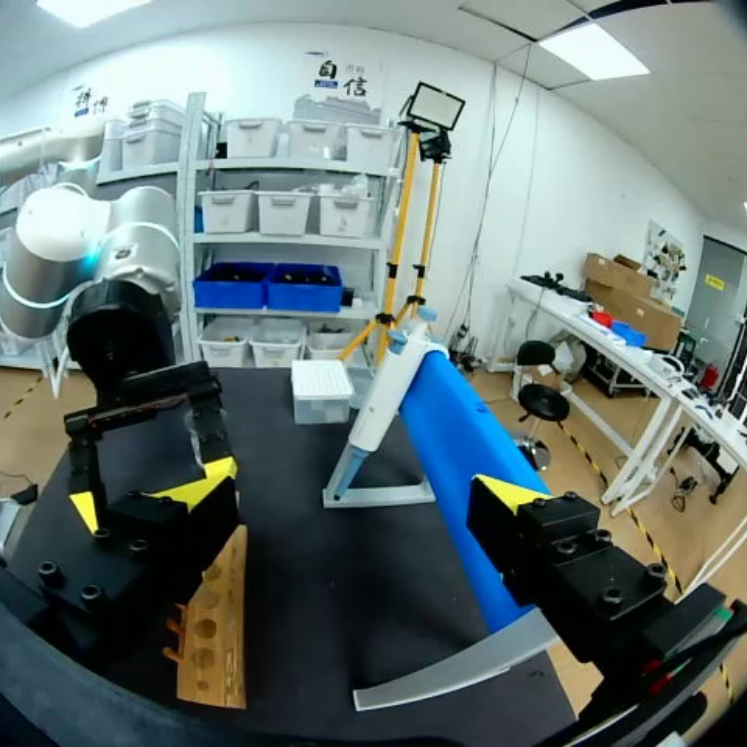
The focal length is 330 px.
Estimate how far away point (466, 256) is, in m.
2.37
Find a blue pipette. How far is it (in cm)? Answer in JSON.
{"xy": [388, 389], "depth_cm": 28.6}
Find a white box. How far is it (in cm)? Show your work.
Pixel: (319, 391)
Endpoints: (293, 392), (355, 392)
Size in the image = 355 - 293 = 62 px
Actual size: about 11.0 cm
Depth = focal length * actual size / size in the image = 330 * 11.0 / 62 = 58.5 cm
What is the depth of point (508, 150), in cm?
201.4
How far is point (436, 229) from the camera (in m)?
2.25
